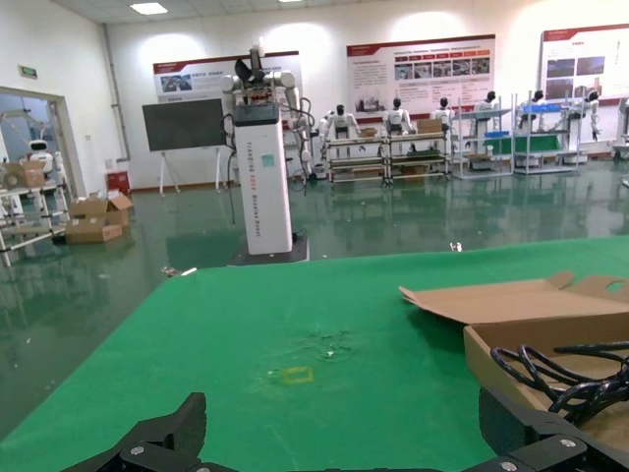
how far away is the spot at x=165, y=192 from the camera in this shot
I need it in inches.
Approx. 265.4 in.
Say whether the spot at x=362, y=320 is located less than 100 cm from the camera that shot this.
Yes.
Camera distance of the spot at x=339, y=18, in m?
Approx. 6.332 m.
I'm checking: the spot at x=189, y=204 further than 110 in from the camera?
Yes.
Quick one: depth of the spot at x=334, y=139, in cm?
Approx. 602.0 cm.
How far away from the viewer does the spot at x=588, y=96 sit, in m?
Approx. 6.141 m.
